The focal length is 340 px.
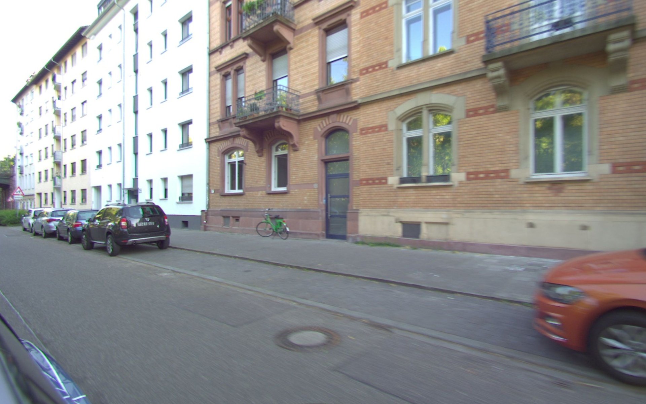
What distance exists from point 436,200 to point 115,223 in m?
9.95

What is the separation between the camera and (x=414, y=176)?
9.92m

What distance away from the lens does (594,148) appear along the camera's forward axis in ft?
24.1

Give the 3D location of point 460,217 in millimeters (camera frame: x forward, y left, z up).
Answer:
(9012, -3832, -436)

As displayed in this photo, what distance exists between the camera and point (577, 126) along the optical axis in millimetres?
8065

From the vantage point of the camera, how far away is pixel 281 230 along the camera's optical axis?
12.8m

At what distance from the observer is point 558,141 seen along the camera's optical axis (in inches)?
312

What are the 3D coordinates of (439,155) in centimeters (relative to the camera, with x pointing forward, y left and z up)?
(1024, -371, 134)

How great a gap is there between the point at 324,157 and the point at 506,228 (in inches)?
249

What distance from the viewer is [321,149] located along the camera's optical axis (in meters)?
12.4

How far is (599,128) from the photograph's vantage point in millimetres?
7218

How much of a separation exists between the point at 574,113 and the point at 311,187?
8.02m

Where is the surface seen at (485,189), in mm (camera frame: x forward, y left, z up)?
(8716, -4350, 300)

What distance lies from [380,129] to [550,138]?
4561 mm

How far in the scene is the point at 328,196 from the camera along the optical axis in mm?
12175

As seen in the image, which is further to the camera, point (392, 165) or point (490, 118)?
point (392, 165)

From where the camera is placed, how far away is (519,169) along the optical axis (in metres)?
8.18

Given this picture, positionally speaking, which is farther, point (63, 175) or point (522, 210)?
point (63, 175)

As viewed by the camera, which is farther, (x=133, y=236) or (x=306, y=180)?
(x=306, y=180)

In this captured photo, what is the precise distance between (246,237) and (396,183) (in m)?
6.85

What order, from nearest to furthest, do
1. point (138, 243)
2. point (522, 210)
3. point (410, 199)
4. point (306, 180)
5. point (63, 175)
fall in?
point (522, 210) → point (410, 199) → point (138, 243) → point (306, 180) → point (63, 175)

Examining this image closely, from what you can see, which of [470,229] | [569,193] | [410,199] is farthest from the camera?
[410,199]

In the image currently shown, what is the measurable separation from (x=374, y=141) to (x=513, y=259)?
520 cm
